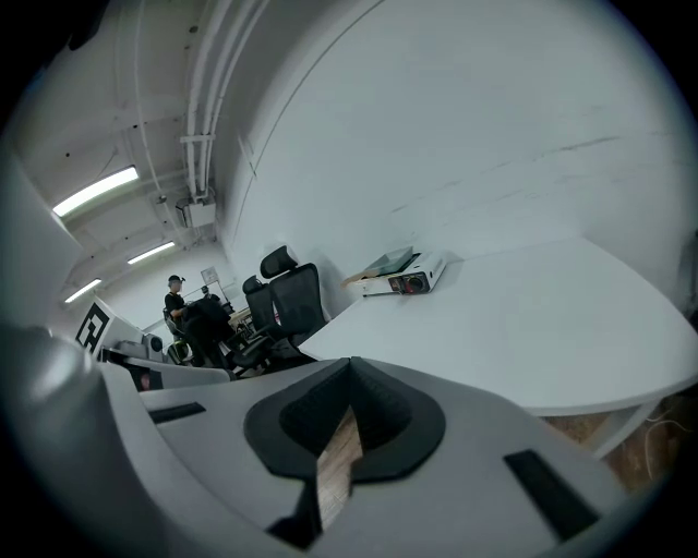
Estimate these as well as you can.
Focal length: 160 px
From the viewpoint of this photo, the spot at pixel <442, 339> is thirty-one centimetres away.
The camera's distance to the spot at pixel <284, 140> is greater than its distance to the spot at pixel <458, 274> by forty-five centimetres.
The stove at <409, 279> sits fifty-three centimetres from the camera.
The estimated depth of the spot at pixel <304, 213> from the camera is one hundred seventeen centimetres.
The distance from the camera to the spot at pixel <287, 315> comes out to one hundred thirty centimetres.
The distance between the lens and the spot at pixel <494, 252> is fifty-three centimetres.
